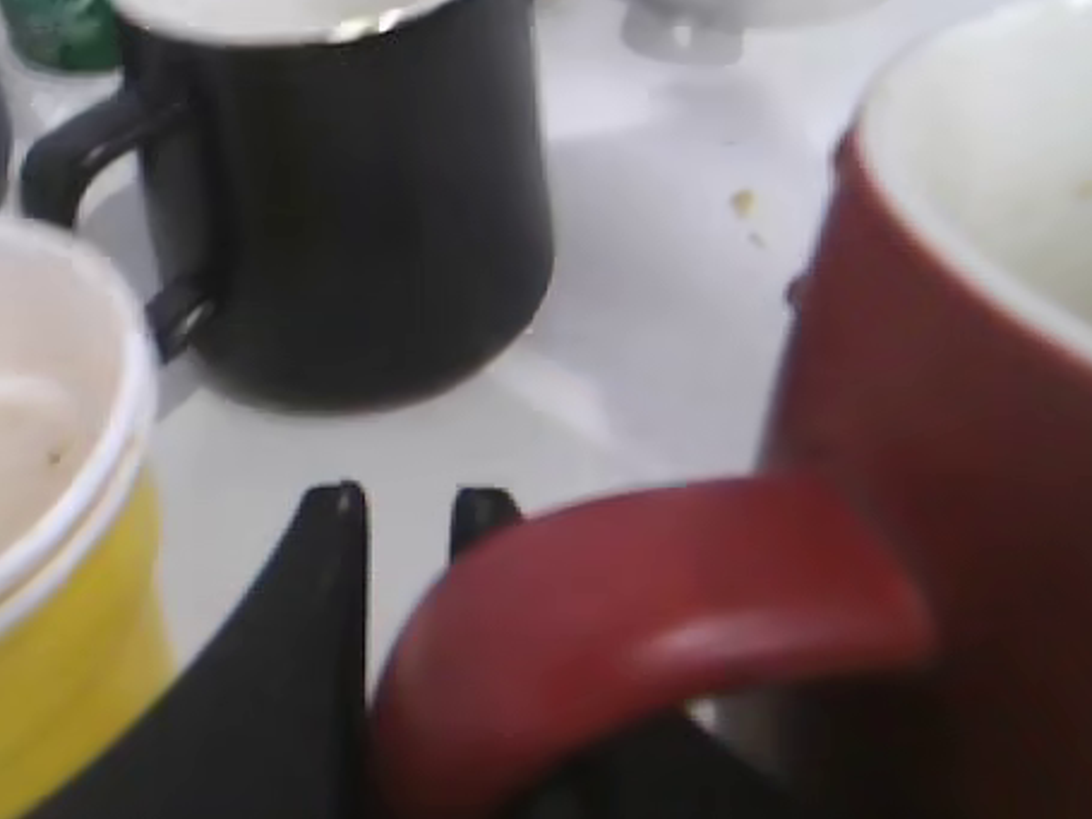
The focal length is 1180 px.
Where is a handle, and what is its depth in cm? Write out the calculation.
Pixel: (644, 611)
Edge pixels: (375, 739), (871, 527)
Apparent span = sqrt((871 - 375)**2 + (739 - 527)**2) = 539 px
Actual span ~ 3.4 cm
Distance from the camera = focal length * actual span / apparent span = 1180 * 3.4 / 539 = 7.4 cm
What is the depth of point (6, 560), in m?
0.120
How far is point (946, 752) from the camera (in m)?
0.075
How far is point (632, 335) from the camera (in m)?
0.249
